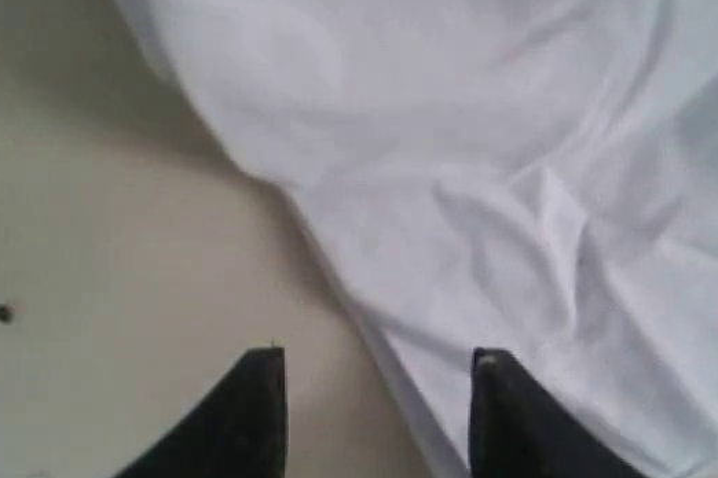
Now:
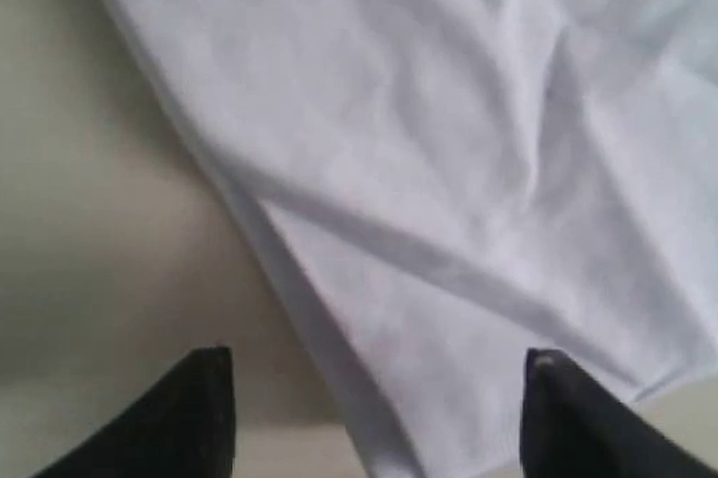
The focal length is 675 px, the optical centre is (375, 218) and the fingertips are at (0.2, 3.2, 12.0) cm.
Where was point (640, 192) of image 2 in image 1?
[655, 327]
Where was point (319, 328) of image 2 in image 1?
[421, 418]
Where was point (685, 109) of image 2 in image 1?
[685, 270]
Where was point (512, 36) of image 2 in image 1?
[550, 229]
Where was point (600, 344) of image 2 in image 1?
[635, 439]
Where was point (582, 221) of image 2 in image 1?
[613, 349]
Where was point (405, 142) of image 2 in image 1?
[479, 295]
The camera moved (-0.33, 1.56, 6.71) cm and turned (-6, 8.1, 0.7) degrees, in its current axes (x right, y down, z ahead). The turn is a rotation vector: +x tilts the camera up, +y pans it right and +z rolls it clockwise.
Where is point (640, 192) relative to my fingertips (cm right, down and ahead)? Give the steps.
Same point in image 1: (655, 327)
Lens distortion: small
With the camera's turn undone = (655, 327) rotated by (6, -8.1, -0.7) degrees = (547, 249)
Disparity in x = 547 - 640 = -93 px
Pixels from centre = 547 - 375 = 172 px
Depth = (focal length * move right - pixels from centre * move ahead) / disparity = (675 * (-0.33) - 172 * 6.71) / (-93) = (-222.75 - 1154.12) / (-93) = -1376.87 / (-93) = 14.8 cm
Right of the camera = (x - centre x) * depth / focal length = (640 - 375) * 14.8 / 675 = 5.8 cm
Down from the camera = (y - centre y) * depth / focal length = (192 - 218) * 14.8 / 675 = -0.6 cm
From the fingertips = (right, down, depth) - fingertips = (5.8, -0.6, 14.8) - (0.2, 3.2, 12.0) = (5.6, -3.8, 2.8) cm
Between the fingers? no
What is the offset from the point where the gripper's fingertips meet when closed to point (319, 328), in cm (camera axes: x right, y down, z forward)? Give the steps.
Same point in image 1: (421, 418)
Lens distortion: small, but the point shifts too little to triangulate reliably
Depth by eye: about 14.2 cm
Right of the camera = (x - centre x) * depth / focal length = (319 - 375) * 14.2 / 675 = -1.2 cm
Down from the camera = (y - centre y) * depth / focal length = (328 - 218) * 14.2 / 675 = 2.3 cm
From the fingertips = (right, down, depth) - fingertips = (-1.2, 2.3, 14.2) - (0.2, 3.2, 12.0) = (-1.4, -0.9, 2.2) cm
Between the fingers? no
